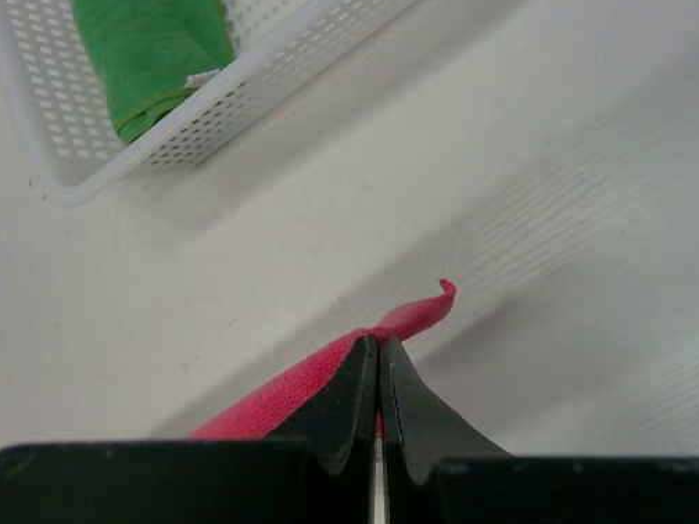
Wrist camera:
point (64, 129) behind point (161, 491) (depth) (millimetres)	373
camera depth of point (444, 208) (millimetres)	359
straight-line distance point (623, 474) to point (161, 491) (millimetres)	28
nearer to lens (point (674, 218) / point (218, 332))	point (674, 218)
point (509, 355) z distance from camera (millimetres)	336
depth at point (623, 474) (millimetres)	31
